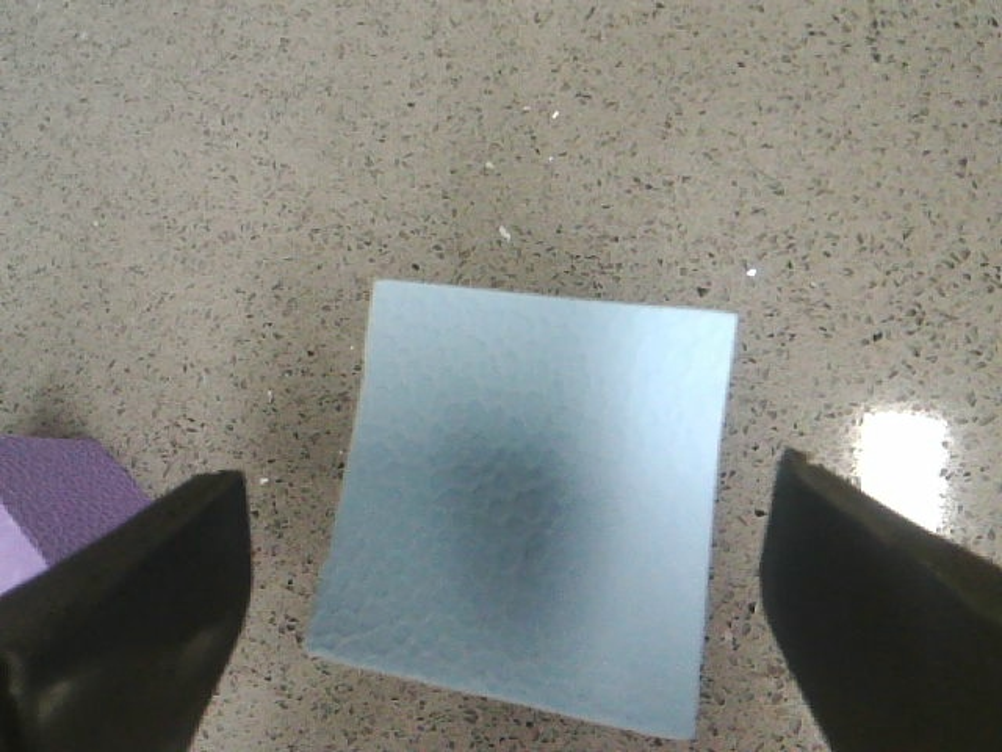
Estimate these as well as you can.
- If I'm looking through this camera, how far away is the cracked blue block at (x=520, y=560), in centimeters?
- Approx. 11.4 centimeters
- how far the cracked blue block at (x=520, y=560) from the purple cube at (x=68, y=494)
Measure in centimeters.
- Approx. 17.7 centimeters
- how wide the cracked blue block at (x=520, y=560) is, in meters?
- Approx. 0.056 meters
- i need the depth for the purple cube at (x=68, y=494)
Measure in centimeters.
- Approx. 23.1 centimeters
